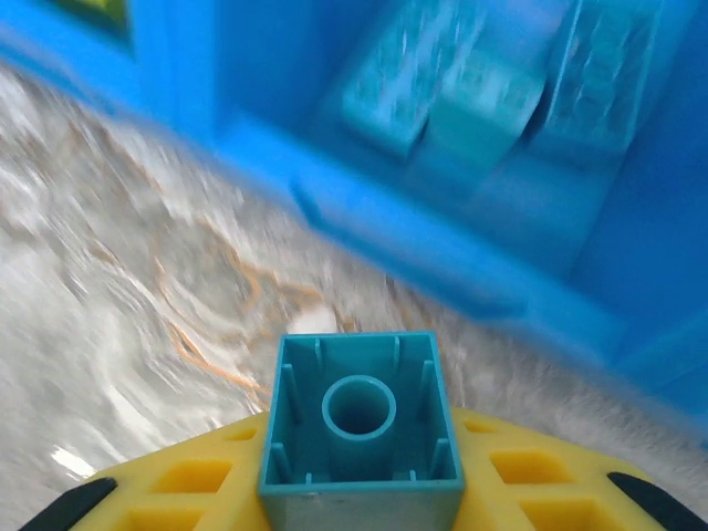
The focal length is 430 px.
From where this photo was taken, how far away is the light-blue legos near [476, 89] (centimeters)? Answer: Approx. 14.7 centimeters.
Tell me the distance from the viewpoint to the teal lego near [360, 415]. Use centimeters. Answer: Approx. 8.9 centimeters.
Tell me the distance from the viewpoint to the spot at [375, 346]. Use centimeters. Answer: Approx. 9.2 centimeters.
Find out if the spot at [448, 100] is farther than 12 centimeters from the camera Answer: Yes.
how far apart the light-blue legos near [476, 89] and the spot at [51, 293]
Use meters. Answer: Approx. 0.182 meters.
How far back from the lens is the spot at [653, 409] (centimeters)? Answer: Approx. 13.0 centimeters.
